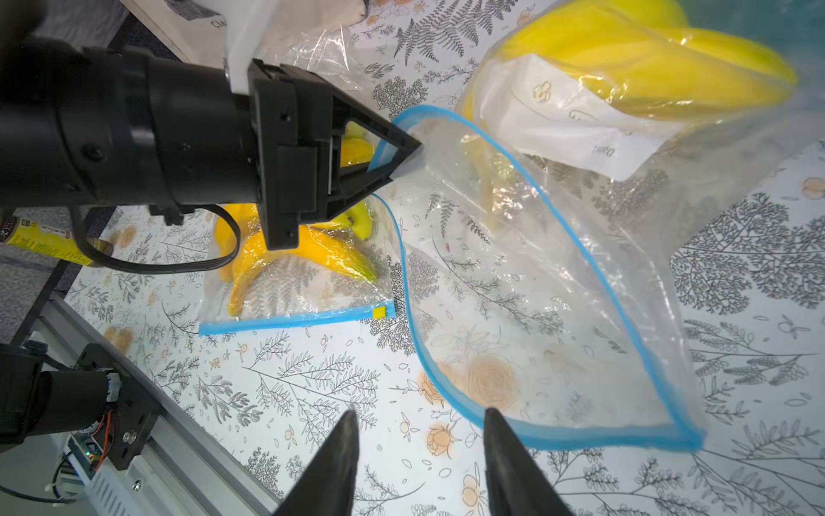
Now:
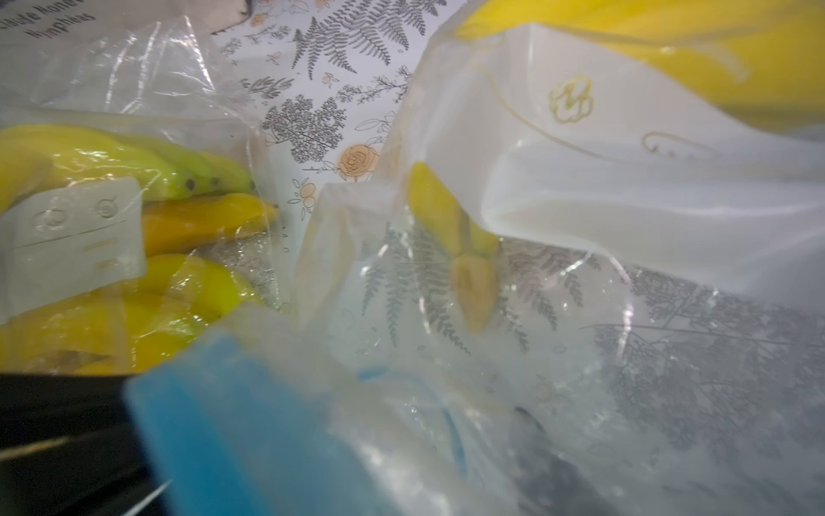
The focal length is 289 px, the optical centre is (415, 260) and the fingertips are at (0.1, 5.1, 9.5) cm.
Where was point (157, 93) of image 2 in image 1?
[318, 72]
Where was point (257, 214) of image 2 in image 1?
[367, 152]
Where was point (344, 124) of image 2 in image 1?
[426, 98]
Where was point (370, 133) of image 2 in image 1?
[443, 105]
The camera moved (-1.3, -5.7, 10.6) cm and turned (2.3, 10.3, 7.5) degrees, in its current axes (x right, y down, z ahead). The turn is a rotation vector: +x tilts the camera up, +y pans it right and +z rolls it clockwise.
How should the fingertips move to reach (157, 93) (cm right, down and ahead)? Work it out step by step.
Same point in image 1: (318, 72)
Lens distortion: small
Without the rotation = (318, 72) rotated by (-2.3, -10.3, -7.5) degrees = (234, 91)
Parallax in x = 234 - 157 = 77 px
Pixels from centre = 234 - 415 = -181 px
Depth = (focal length · move right - pixels from centre · move ahead) / parallax = (289 · (-1.3) - (-181) · 10.6) / 77 = (-375.7 - (-1918.6)) / 77 = 1542.9 / 77 = 20.0 cm
Right of the camera ≈ -18.0 cm
Down from the camera ≈ -10.8 cm
Offset = (right, down, depth) - fingertips = (-18.0, -10.8, 20.0) - (0.1, 5.1, 9.5) = (-18.1, -15.9, 10.5) cm
Between the fingers? no
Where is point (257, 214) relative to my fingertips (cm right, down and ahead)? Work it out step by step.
Same point in image 1: (367, 152)
Lens distortion: small, but non-square pixels can throw off triangulation
Depth ≈ 20.3 cm
Right of the camera ≈ -11.2 cm
Down from the camera ≈ -3.0 cm
Offset = (right, down, depth) - fingertips = (-11.2, -3.0, 20.3) - (0.1, 5.1, 9.5) = (-11.3, -8.1, 10.8) cm
Between the fingers? no
